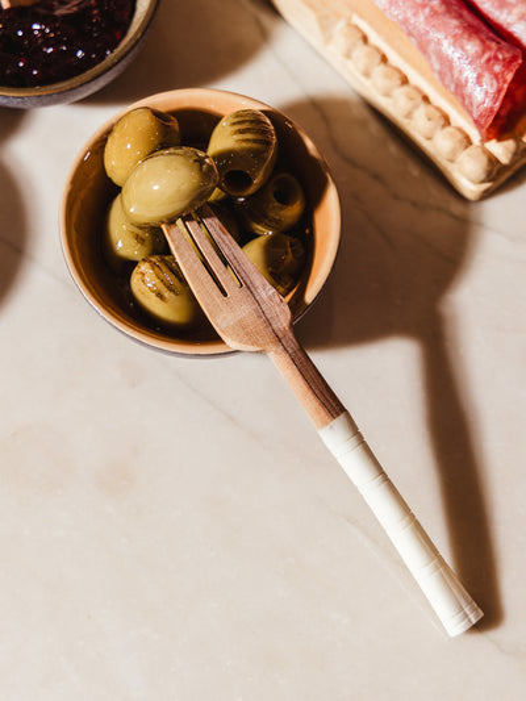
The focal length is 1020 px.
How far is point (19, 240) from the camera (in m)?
0.37
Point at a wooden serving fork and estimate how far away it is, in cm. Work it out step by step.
Pixel: (333, 422)
Opposite edges: (183, 217), (471, 624)
Apparent size = sqrt((471 - 183)^2 + (624 - 217)^2) = 499 px
Physical size: about 15.2 cm
Distance from the camera = focal length * physical size / apparent size = 1020 * 15.2 / 499 = 31.1 cm
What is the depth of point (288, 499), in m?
0.35
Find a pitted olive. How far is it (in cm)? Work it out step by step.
Pixel: (243, 151)
Opposite edges: (238, 196), (249, 109)
Apparent size = sqrt((249 - 238)^2 + (196 - 109)^2) = 88 px
Physical size: about 2.7 cm
Distance from the camera = focal length * physical size / apparent size = 1020 * 2.7 / 88 = 31.3 cm
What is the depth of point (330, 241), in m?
0.33
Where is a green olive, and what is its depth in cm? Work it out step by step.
Pixel: (168, 186)
Opposite edges: (124, 209), (212, 162)
Apparent size = sqrt((212 - 124)^2 + (209 - 162)^2) = 100 px
Physical size: about 3.0 cm
Distance from the camera = focal length * physical size / apparent size = 1020 * 3.0 / 100 = 30.6 cm
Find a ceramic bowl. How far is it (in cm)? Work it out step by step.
Pixel: (197, 130)
Opposite edges: (63, 251), (329, 172)
Apparent size = sqrt((329 - 63)^2 + (251 - 172)^2) = 277 px
Physical size: about 9.0 cm
Distance from the camera = focal length * physical size / apparent size = 1020 * 9.0 / 277 = 33.1 cm
